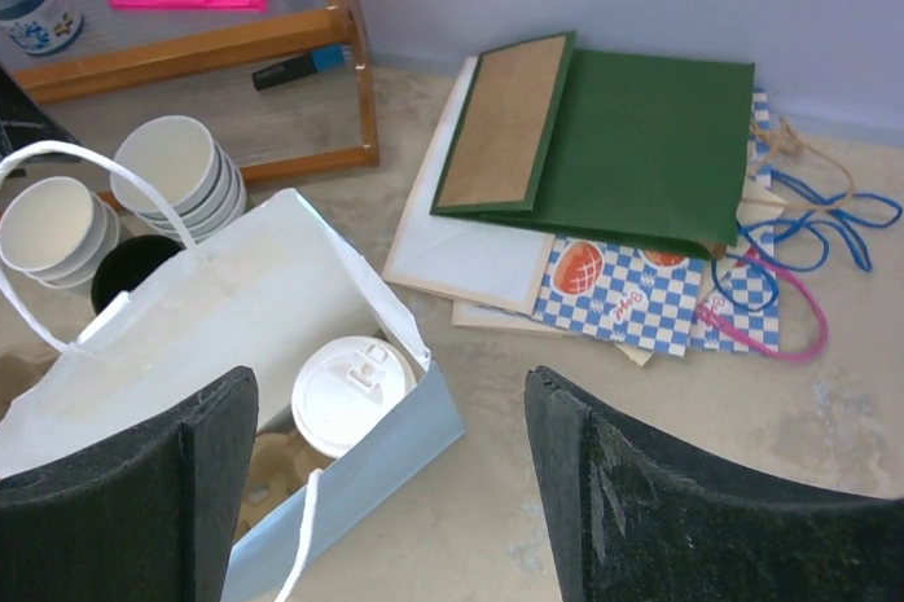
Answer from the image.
Say how far the tool tip is from the pale blue paper bag at 227,311. I need it in centimeters.
=> 21.7
The white lid at 354,394: still ahead of the fingertips after they advance 5cm in the direction they face? Write 1 for yes and 0 for no.
=> 1
Is the white lid at 354,394 positioned to the left or right of the gripper in this frame?
=> left
